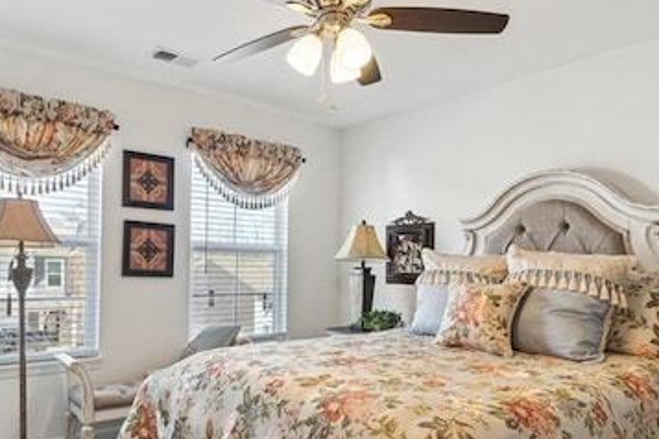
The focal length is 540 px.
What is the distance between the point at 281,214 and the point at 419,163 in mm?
1277

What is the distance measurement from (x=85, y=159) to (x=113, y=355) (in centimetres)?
136

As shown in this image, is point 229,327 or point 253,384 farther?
point 229,327

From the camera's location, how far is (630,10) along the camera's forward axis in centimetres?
297

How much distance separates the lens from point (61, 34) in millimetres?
3289

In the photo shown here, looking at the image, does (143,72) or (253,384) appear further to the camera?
(143,72)

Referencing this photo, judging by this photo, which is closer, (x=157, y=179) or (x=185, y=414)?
(x=185, y=414)

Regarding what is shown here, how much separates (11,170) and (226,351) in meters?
1.93

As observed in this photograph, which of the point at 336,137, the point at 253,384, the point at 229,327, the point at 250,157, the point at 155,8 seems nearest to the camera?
the point at 253,384

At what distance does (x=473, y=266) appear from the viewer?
3.30 metres

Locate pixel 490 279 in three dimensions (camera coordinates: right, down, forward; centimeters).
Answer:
(91, 35, 308)

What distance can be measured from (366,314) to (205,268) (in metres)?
1.33

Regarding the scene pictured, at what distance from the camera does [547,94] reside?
378cm

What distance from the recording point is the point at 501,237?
3701 millimetres

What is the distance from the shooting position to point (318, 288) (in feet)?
16.4

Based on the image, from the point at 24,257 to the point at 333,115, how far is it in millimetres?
2750

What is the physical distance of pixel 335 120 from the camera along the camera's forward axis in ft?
16.5

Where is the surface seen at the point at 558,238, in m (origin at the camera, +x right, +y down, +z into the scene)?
(1.41, 0.13, 3.40)

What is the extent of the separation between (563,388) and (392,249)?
2781mm

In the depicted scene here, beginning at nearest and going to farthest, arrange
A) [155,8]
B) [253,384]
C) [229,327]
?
[253,384]
[155,8]
[229,327]

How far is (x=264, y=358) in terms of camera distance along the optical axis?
7.68 ft

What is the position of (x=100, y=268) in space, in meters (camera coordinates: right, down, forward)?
(-1.59, 0.35, 3.72)

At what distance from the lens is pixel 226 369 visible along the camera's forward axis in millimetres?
2204
